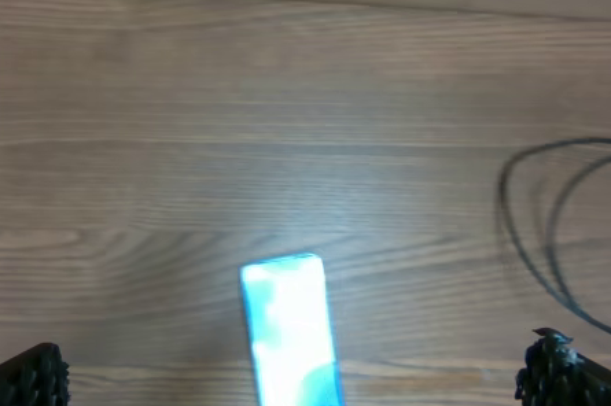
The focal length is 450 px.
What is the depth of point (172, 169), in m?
0.44
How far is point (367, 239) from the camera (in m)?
0.45
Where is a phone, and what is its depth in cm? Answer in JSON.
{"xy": [283, 280], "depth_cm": 42.3}
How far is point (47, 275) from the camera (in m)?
0.41
